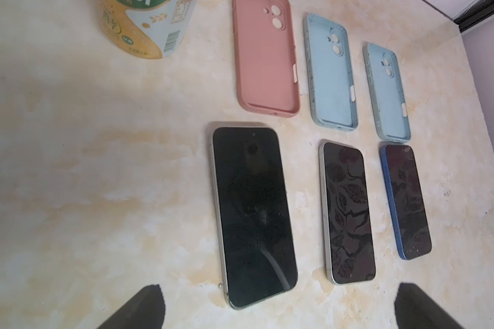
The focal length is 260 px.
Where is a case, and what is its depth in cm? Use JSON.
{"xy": [327, 44], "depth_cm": 36.5}
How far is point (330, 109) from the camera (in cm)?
33.8
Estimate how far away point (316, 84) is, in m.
0.335
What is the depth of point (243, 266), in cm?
22.4
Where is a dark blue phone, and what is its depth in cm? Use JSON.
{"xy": [397, 155], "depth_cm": 38.1}
